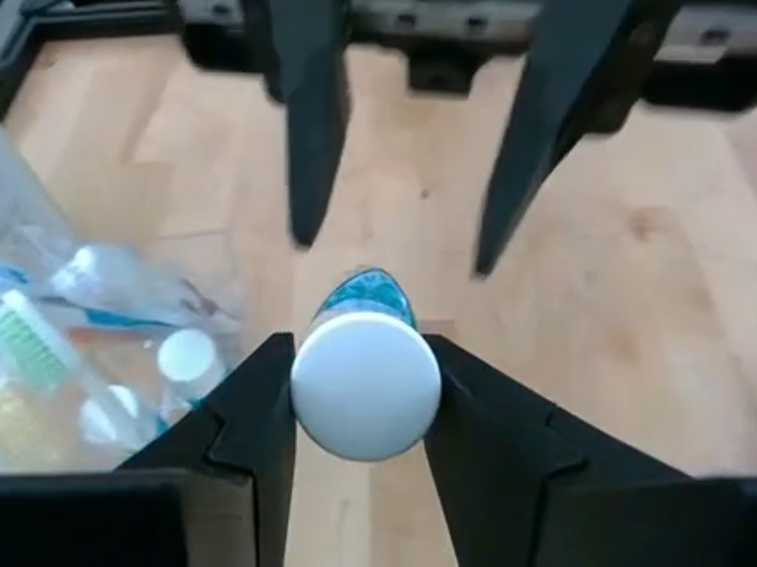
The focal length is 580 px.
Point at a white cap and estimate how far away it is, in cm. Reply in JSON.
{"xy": [363, 370], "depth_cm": 8.5}
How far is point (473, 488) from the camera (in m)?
0.079
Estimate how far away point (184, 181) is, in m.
0.403
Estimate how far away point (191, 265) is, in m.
0.362
